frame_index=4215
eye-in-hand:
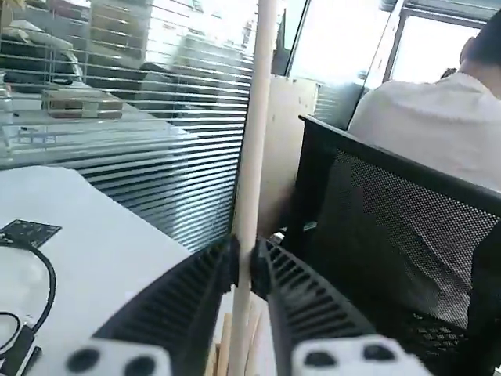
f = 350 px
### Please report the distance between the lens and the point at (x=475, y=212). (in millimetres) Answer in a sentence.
As far as I can tell, the point at (x=475, y=212) is 571 millimeters from the camera.

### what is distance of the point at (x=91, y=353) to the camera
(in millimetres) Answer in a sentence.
The point at (x=91, y=353) appears at a camera distance of 75 millimeters.

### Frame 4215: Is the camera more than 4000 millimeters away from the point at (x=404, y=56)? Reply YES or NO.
NO

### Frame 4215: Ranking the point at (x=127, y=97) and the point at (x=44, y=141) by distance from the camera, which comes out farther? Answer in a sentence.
Depth comparison of the point at (x=127, y=97) and the point at (x=44, y=141): the farther is the point at (x=127, y=97).

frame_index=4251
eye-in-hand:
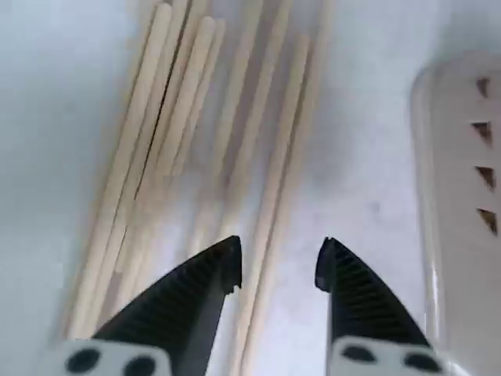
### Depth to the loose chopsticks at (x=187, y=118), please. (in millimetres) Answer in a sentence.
Looking through the camera, the loose chopsticks at (x=187, y=118) are about 132 millimeters away.

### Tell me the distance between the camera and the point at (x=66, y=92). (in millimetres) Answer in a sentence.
From the lens, the point at (x=66, y=92) is about 121 millimeters away.

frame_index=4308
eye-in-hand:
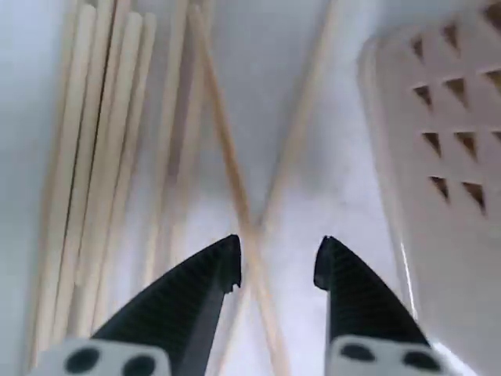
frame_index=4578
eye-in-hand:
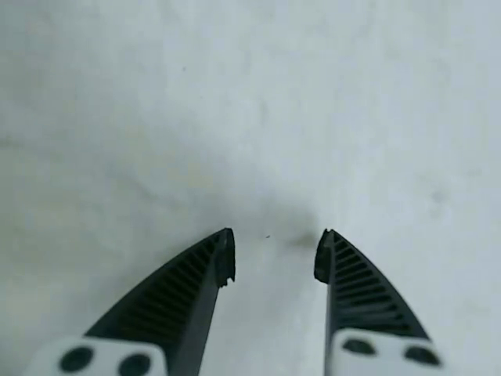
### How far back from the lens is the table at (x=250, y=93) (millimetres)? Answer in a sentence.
The z-distance from the camera to the table at (x=250, y=93) is 134 millimeters.

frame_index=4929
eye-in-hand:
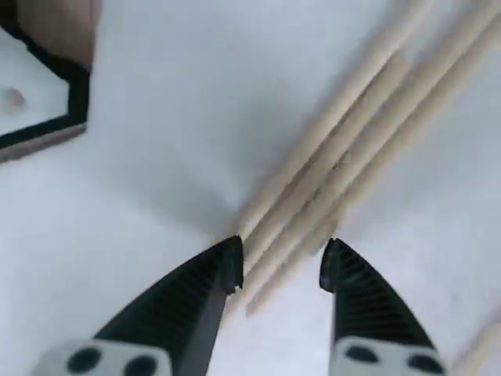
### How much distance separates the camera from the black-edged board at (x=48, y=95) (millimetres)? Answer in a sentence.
The camera's distance to the black-edged board at (x=48, y=95) comes out to 106 millimeters.

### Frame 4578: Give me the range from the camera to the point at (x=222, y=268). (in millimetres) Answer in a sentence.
Relative to the camera, the point at (x=222, y=268) sits at a depth of 118 millimeters.

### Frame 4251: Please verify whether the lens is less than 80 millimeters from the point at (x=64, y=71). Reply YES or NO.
NO

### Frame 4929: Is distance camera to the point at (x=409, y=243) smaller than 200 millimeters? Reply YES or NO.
YES

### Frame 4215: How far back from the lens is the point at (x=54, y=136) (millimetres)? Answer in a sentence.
The point at (x=54, y=136) has a depth from the camera of 728 millimeters.

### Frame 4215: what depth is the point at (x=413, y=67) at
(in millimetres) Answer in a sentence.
The depth of the point at (x=413, y=67) is 2028 millimeters.

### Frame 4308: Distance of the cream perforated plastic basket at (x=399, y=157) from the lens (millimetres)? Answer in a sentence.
The estimated depth of the cream perforated plastic basket at (x=399, y=157) from the camera is 141 millimeters.

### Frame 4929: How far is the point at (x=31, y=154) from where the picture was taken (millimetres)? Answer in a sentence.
Along the camera's viewing axis, the point at (x=31, y=154) is 120 millimeters out.

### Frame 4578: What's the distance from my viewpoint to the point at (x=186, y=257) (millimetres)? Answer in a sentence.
The camera sees the point at (x=186, y=257) at a depth of 110 millimeters.

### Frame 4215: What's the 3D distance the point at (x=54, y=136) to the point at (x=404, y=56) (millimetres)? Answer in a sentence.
The actual distance between the point at (x=54, y=136) and the point at (x=404, y=56) is close to 1937 millimeters.

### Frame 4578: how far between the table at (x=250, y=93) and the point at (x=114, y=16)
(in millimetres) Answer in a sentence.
Between the table at (x=250, y=93) and the point at (x=114, y=16), the distance is 52 millimeters.

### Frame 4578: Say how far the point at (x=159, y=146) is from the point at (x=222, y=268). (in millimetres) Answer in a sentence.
A straight line from the point at (x=159, y=146) to the point at (x=222, y=268) would be 49 millimeters long.

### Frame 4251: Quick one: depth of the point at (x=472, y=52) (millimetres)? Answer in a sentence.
The camera sees the point at (x=472, y=52) at a depth of 141 millimeters.

